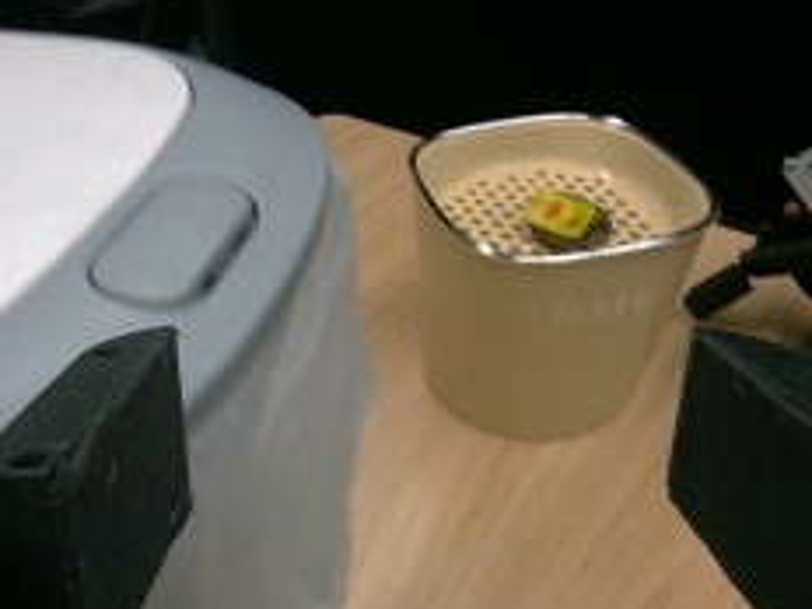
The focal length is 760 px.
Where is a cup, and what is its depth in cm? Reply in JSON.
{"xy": [544, 302], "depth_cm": 36.3}
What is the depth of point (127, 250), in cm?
13.9
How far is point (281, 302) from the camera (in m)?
0.139
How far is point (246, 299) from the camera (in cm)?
13.5
